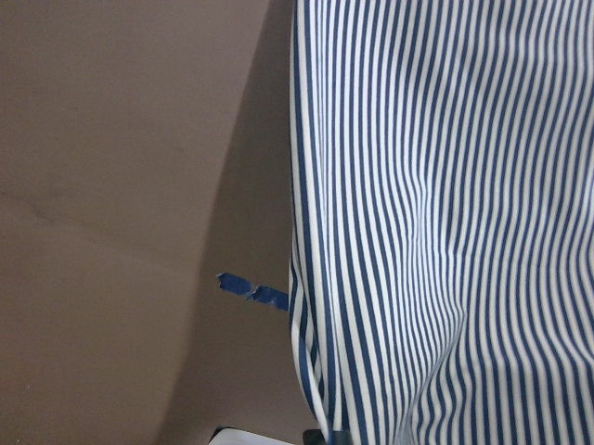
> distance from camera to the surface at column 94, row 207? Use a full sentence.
The distance from the camera to the surface at column 94, row 207 is 25.2 cm.
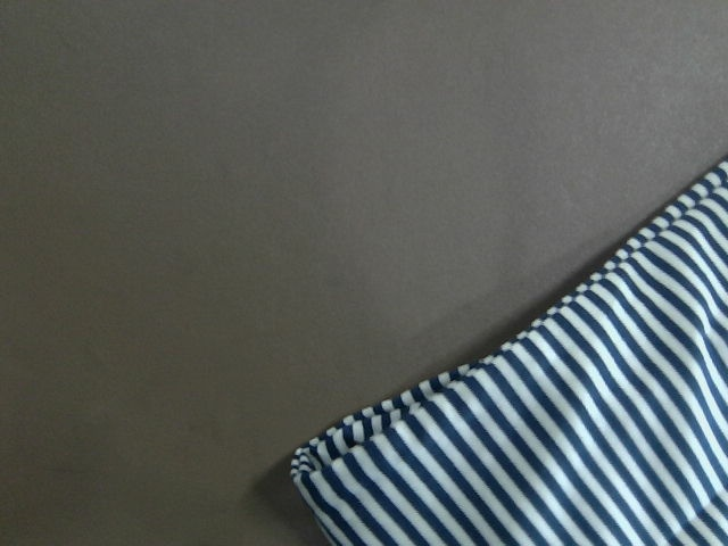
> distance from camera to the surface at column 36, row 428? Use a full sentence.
The distance from the camera to the surface at column 36, row 428 is 15.7 cm.
